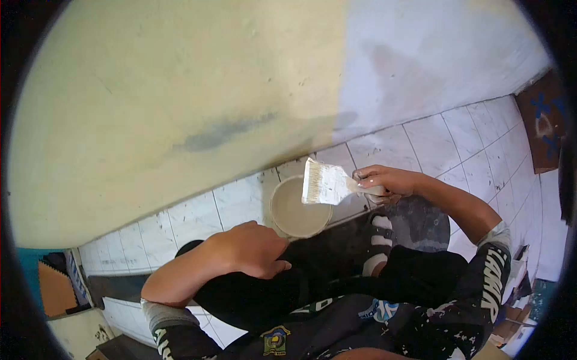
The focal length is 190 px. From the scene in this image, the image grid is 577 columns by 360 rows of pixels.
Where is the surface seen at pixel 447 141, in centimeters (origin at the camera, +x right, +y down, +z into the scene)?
(80.7, -19.5, 69.1)

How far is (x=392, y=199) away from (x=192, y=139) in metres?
0.689

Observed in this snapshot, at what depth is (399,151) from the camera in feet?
2.320

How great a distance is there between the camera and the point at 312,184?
0.349 meters

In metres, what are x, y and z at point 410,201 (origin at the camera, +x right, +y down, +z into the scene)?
(0.472, 0.091, 0.625)

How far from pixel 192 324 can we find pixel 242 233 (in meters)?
0.196

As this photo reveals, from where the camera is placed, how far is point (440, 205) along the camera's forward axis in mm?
265

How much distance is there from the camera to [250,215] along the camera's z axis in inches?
28.68

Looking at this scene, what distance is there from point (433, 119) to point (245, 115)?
92.6cm

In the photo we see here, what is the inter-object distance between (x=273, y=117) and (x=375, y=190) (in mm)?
253

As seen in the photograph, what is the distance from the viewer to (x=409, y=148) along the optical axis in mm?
703

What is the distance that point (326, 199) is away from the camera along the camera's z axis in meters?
0.340

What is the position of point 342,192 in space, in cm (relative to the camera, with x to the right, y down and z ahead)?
(9.3, 2.5, 33.8)

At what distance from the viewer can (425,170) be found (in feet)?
2.219

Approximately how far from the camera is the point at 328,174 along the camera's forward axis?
0.345 metres

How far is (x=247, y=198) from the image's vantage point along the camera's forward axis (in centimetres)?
73.8
